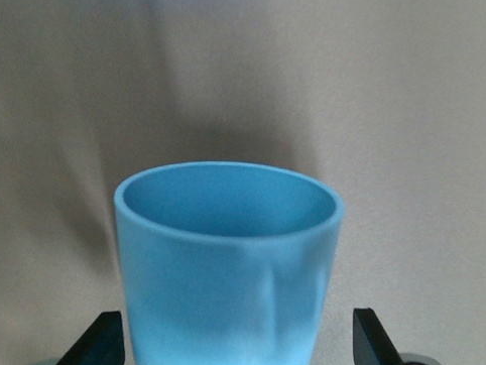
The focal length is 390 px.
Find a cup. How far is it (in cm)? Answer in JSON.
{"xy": [226, 265], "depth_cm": 10.8}
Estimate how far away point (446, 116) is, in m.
0.18
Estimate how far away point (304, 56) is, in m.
0.17
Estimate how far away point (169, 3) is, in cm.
15.9
